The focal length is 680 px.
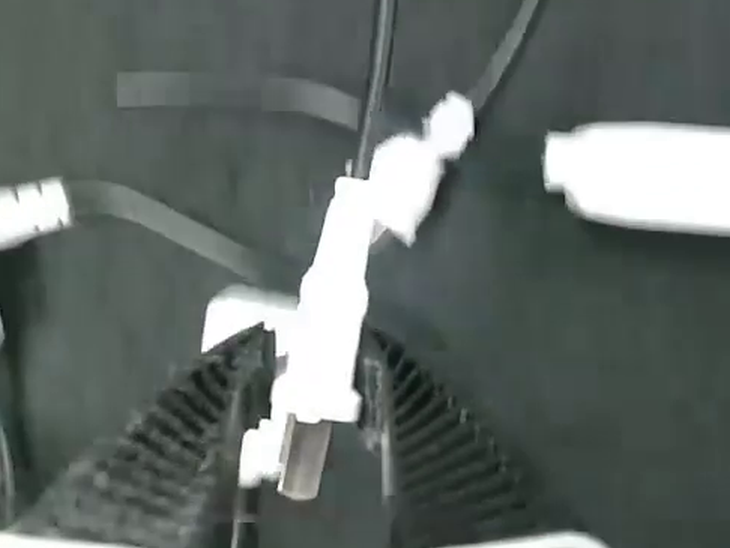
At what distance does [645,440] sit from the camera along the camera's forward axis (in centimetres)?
22.1

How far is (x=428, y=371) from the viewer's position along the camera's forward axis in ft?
0.377

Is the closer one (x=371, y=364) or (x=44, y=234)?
(x=371, y=364)

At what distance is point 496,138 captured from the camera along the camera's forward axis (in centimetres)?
20.1

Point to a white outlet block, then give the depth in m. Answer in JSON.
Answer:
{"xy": [673, 177], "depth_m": 0.174}

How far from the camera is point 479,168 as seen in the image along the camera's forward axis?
20.4 centimetres

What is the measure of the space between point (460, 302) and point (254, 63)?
0.317 ft

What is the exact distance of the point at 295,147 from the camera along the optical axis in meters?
0.207

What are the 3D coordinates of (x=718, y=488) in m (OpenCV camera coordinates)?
(0.112, 0.068, 0.223)

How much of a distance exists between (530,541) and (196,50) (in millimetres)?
171

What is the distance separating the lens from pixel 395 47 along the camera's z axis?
0.197 m

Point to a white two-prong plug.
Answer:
(334, 270)

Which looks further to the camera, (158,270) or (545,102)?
(158,270)

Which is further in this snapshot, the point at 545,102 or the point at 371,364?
the point at 545,102

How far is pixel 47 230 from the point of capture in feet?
0.724

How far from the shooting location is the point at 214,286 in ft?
0.723

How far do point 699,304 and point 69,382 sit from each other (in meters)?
0.205

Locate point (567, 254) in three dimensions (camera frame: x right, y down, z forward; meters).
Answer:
(0.061, -0.006, 0.208)
